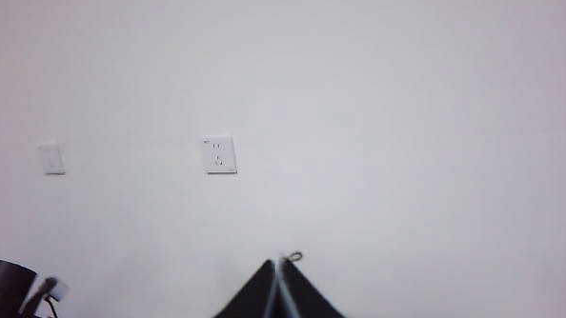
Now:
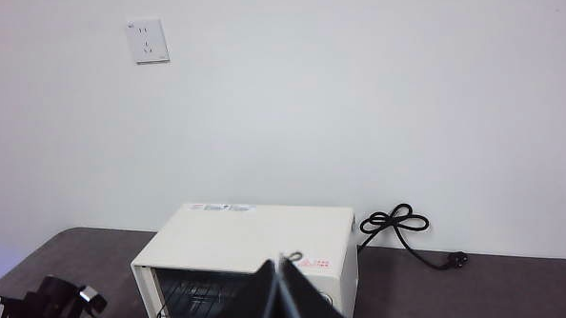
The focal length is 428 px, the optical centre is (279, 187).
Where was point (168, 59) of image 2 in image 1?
[235, 171]
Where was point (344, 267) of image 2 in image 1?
out of view
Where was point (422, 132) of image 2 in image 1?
[484, 257]
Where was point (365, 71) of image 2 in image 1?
[423, 194]
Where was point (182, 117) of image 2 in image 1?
[243, 223]
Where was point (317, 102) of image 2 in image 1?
[375, 219]
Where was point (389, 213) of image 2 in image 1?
out of view
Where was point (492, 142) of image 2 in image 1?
[559, 273]
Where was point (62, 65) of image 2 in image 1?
[141, 171]
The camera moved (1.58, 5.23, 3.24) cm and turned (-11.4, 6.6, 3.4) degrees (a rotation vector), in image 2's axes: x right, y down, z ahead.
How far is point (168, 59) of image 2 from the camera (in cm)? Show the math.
In image 1: (235, 171)
Lens distortion: small
Corrected for the turn = (235, 171) rotated by (11.4, -6.6, -3.4) degrees = (179, 87)
Shift in y = 87 - 59 = 28 px
Pixels from centre = 87 - 187 = -100 px
Depth = (focal length * move down - pixels from centre * move ahead) / shift = (428 * 5.23 - (-100) * 3.24) / 28 = (2238.44 - (-324)) / 28 = 2562.44 / 28 = 91.5 cm
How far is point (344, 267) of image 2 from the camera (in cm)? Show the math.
In image 1: out of view, so can't triangulate
Depth ~ 67.9 cm
